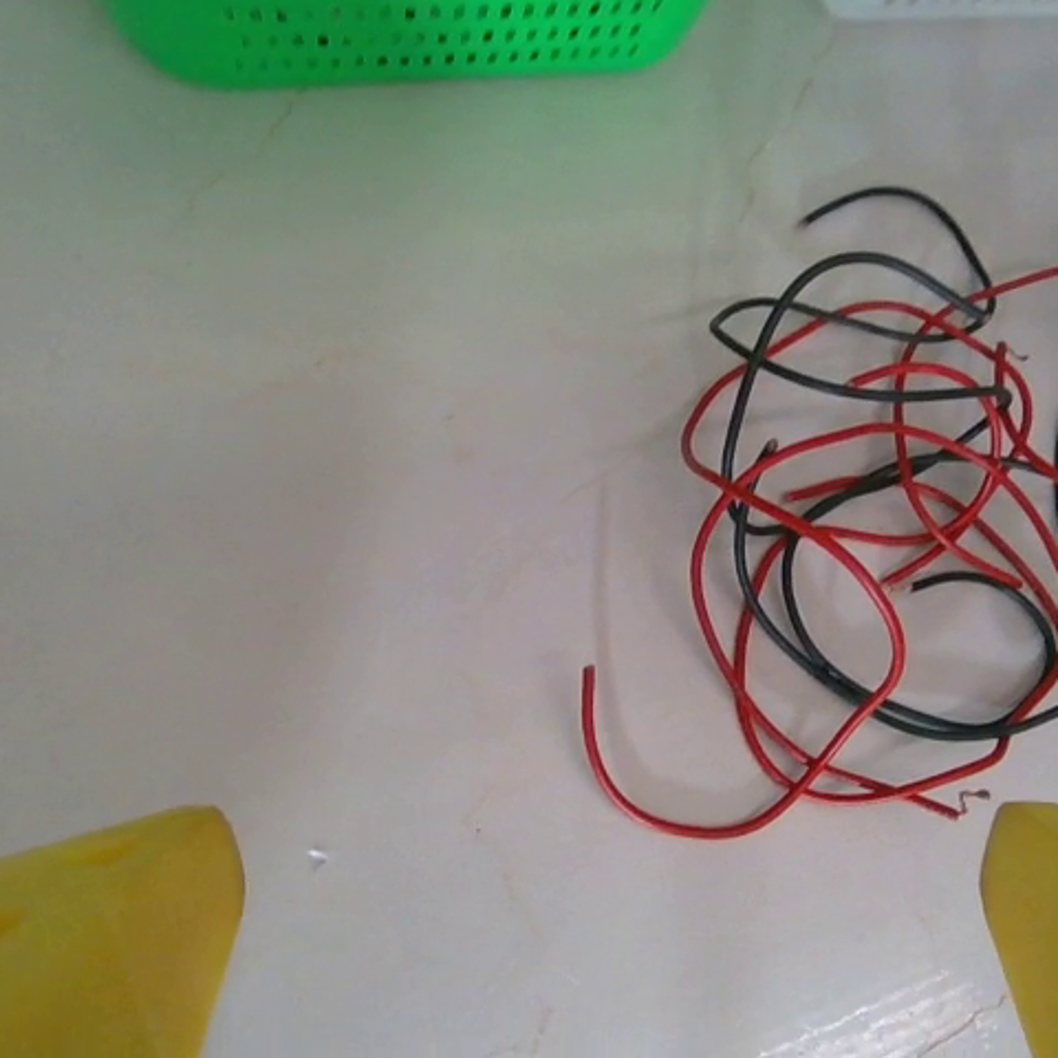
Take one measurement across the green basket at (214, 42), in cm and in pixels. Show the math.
Real size ≈ 17.4 cm
Opposite edges: (137, 44), (675, 44)
Apparent size = 675 - 137 = 538 px
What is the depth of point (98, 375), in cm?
24.7
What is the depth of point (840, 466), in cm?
29.3
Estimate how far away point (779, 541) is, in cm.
27.7
